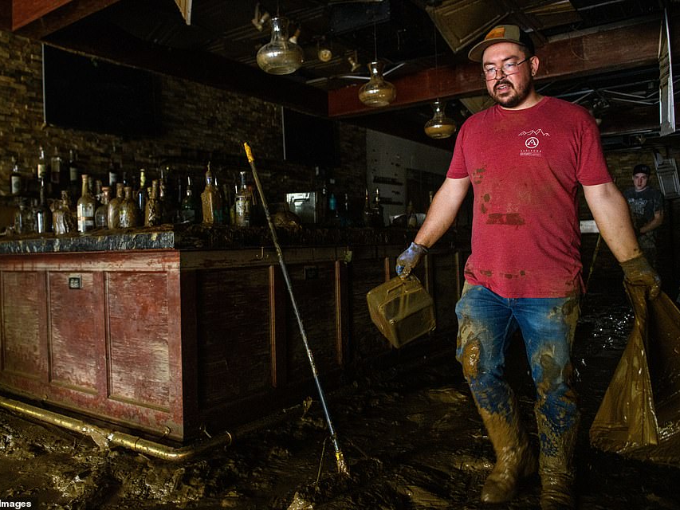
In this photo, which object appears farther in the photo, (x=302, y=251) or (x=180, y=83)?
(x=180, y=83)

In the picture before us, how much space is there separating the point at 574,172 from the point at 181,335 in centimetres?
193

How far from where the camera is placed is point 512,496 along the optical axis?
1.91 m

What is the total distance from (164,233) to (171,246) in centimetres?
8

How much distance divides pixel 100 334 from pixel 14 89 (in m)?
3.29

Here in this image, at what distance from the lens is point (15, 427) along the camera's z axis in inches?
119

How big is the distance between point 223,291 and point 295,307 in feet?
1.62

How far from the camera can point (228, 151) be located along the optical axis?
6.72 metres

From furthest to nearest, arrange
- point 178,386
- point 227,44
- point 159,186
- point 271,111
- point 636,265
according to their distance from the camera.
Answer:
point 271,111, point 227,44, point 159,186, point 178,386, point 636,265

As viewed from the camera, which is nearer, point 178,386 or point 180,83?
point 178,386

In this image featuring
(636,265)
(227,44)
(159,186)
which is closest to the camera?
(636,265)

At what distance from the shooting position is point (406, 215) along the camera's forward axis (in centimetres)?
555

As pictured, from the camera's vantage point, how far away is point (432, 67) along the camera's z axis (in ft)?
21.1

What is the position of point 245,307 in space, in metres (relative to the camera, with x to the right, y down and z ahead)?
(-0.54, 0.30, 2.80)

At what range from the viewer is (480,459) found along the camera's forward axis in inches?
91.5

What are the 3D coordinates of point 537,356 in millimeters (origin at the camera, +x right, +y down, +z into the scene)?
(768, 395, 1891)

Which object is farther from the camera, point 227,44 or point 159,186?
point 227,44

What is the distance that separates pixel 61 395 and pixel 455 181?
2811 millimetres

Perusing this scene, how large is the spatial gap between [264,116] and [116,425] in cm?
549

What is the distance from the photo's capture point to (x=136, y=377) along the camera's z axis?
2.68 meters

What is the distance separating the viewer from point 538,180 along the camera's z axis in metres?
1.83

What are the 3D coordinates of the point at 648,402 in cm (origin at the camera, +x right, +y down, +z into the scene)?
(128, 61, 201)

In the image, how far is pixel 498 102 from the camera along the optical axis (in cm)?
195
